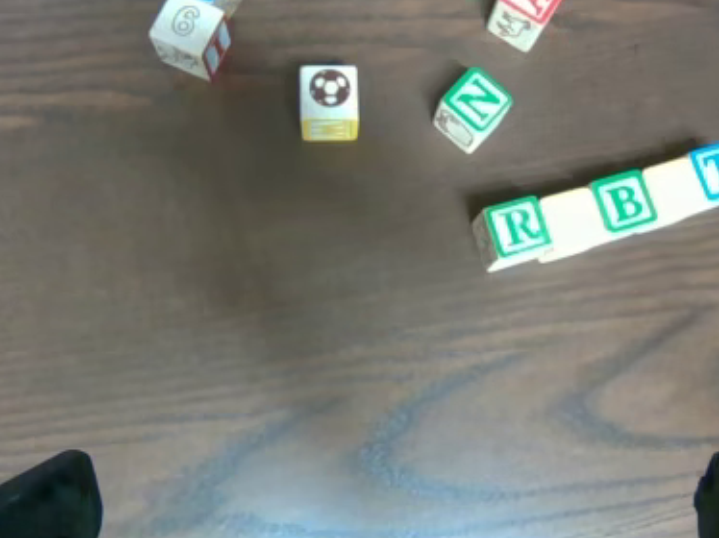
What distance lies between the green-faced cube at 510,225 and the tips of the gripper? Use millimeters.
240 mm
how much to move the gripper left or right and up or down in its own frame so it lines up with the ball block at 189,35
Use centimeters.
11 cm left; 4 cm up
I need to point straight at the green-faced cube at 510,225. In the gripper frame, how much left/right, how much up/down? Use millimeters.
60 mm right; 50 mm down
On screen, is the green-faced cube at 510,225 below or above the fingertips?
above
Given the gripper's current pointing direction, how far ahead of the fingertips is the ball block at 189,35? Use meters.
0.27 m
